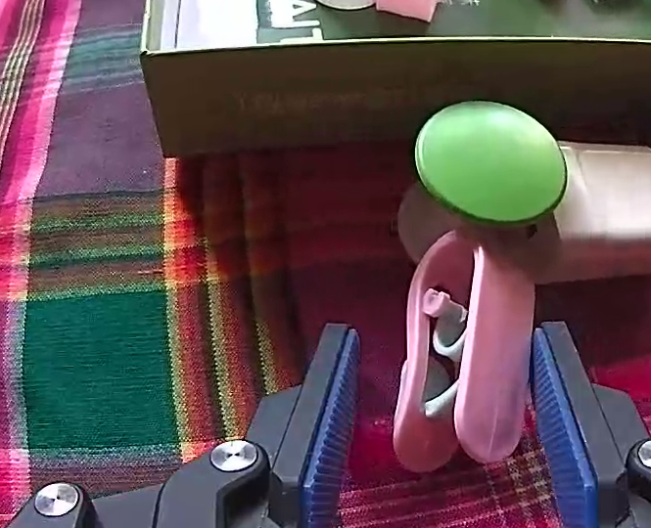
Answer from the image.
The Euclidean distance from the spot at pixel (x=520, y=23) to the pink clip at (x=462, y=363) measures thirteen centimetres.
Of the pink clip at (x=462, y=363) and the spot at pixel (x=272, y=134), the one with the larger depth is the spot at pixel (x=272, y=134).
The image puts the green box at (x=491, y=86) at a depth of fourteen centimetres.
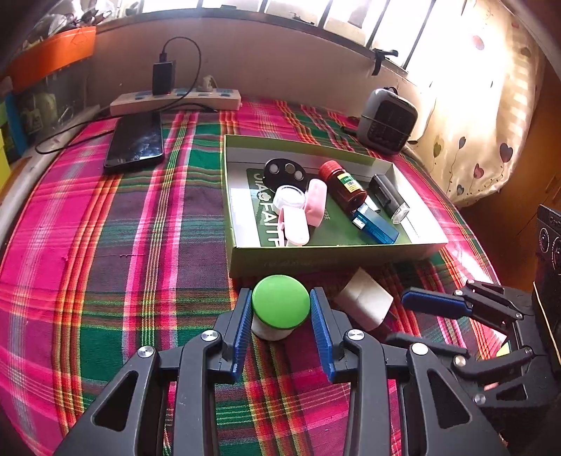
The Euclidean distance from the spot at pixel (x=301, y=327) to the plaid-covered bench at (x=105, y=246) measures sixteen centimetres.
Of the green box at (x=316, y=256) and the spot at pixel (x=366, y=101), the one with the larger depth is the spot at pixel (x=366, y=101).
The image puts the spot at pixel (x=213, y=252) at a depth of sixteen centimetres.
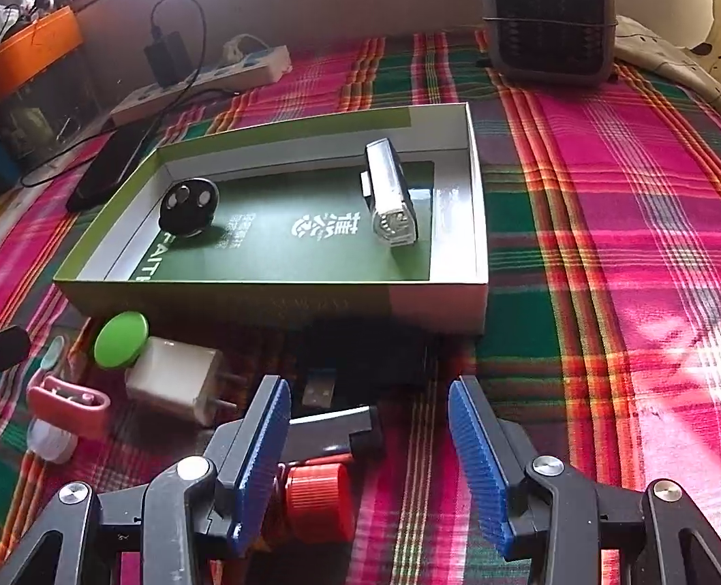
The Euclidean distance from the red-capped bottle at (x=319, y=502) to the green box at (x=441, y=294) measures nine centimetres.
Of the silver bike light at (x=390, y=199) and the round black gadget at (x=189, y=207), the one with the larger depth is the round black gadget.
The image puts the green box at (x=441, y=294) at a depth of sixteen centimetres.
